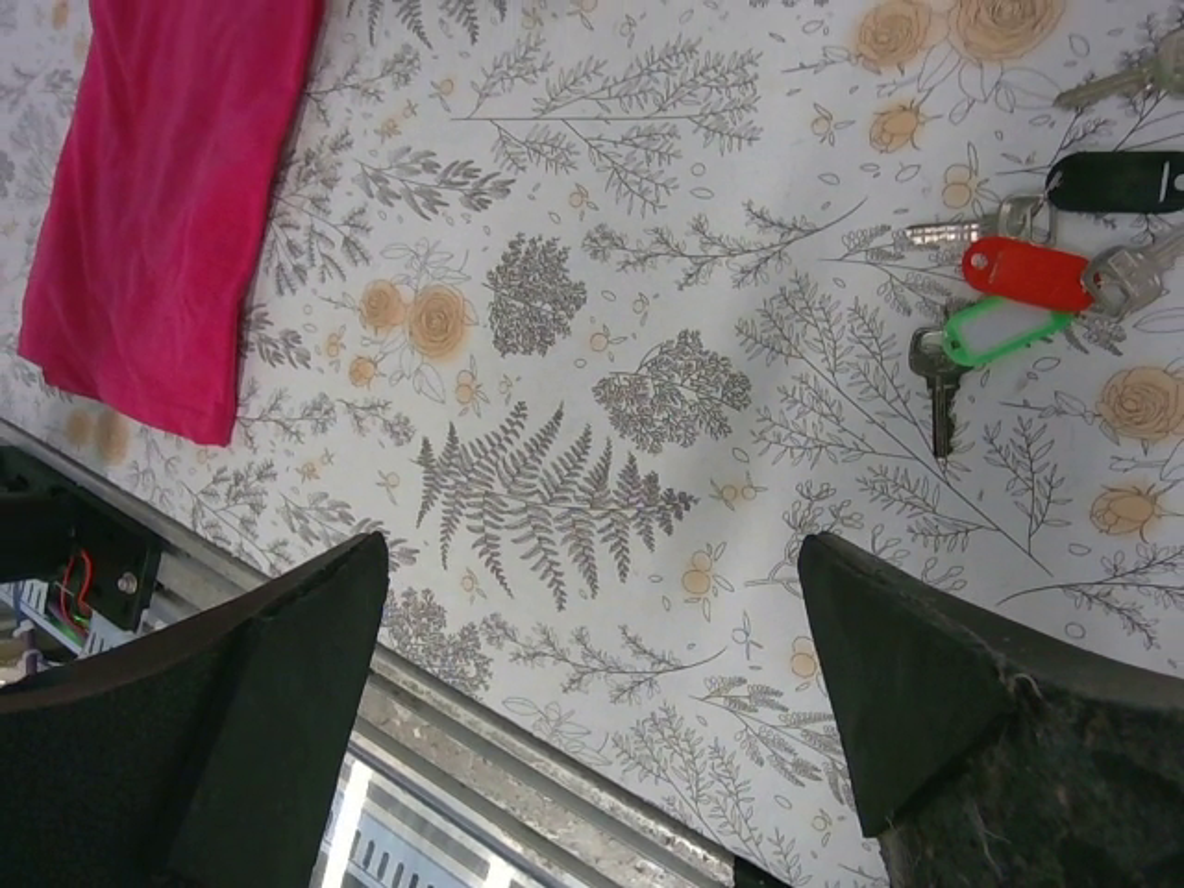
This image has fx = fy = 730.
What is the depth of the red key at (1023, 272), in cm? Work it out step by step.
True size ≈ 4.3 cm
Opposite edges: (963, 257), (1083, 287)
Size in the image = sqrt((1083 - 963)^2 + (287 - 257)^2) = 124 px
Depth = focal length * true size / size in the image = 730 * 4.3 / 124 = 25.3 cm
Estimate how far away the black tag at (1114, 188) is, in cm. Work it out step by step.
True size ≈ 2.1 cm
Opposite edges: (1114, 152), (1114, 211)
Size in the image = 211 - 152 = 59 px
Depth = focal length * true size / size in the image = 730 * 2.1 / 59 = 26.0 cm
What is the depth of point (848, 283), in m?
0.302
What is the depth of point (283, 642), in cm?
10.0
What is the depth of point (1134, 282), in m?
0.257
